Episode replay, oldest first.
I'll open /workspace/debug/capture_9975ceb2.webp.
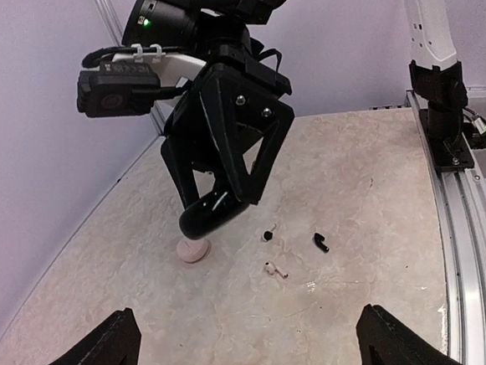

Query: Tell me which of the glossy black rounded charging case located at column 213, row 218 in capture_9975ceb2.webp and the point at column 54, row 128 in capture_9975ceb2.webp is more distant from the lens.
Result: The point at column 54, row 128 in capture_9975ceb2.webp.
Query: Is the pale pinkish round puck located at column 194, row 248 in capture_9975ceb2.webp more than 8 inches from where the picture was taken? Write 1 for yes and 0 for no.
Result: 1
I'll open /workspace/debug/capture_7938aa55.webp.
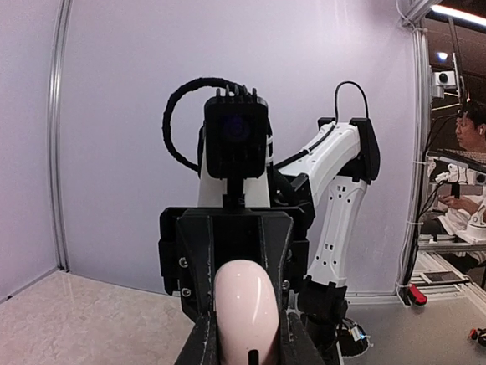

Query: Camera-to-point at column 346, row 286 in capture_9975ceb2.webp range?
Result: About 12.4 inches from the camera.
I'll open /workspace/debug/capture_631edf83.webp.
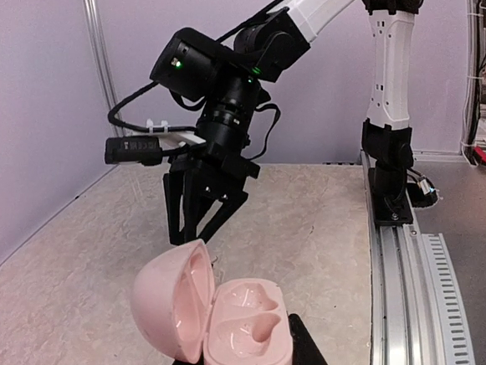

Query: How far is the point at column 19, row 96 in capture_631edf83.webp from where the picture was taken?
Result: It's about 21.6 inches away.
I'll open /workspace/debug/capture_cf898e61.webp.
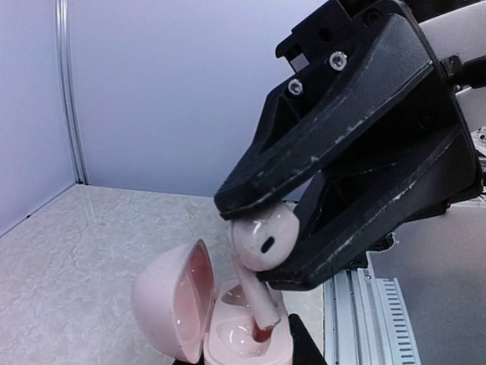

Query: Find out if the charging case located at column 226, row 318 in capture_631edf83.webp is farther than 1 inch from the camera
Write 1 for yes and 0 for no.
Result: 1
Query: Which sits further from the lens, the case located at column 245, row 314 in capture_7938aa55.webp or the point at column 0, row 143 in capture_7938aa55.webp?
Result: It's the point at column 0, row 143 in capture_7938aa55.webp.
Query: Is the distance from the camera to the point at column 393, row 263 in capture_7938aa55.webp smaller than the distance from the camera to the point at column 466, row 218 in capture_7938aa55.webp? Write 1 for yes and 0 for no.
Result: 1
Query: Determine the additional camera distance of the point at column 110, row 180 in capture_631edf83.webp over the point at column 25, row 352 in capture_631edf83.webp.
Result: 19.0 inches farther.
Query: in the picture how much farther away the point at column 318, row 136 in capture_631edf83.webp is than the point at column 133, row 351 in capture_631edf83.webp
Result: Estimated 16.9 inches.
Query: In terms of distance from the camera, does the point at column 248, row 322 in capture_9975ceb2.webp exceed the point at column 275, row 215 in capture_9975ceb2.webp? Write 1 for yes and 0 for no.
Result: 0
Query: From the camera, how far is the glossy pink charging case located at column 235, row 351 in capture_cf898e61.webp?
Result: The camera is 2.5 inches from the glossy pink charging case located at column 235, row 351 in capture_cf898e61.webp.
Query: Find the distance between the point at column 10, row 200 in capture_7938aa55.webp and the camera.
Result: That's 24.4 inches.
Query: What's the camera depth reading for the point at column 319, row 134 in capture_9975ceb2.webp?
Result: Approximately 23.3 inches.
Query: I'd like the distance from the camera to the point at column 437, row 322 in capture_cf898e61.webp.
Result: Roughly 13.1 inches from the viewpoint.
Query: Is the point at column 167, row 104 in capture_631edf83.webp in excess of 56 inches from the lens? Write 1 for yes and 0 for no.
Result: 0
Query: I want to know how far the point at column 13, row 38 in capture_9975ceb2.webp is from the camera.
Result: Around 18.7 inches.
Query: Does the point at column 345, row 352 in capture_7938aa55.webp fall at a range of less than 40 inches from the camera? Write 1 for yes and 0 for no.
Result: 1
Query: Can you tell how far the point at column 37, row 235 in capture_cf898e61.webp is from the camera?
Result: About 21.6 inches.
